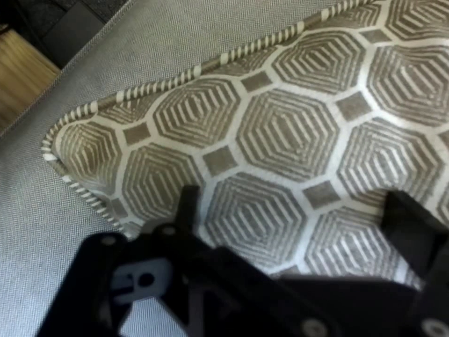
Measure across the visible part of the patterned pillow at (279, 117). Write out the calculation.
True size ≈ 12.8 cm
Opposite edges: (279, 31), (279, 272)
Size in the image = 272 − 31 = 241 px
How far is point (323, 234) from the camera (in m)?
0.157
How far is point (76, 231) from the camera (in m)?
0.253
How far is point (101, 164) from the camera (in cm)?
18.0
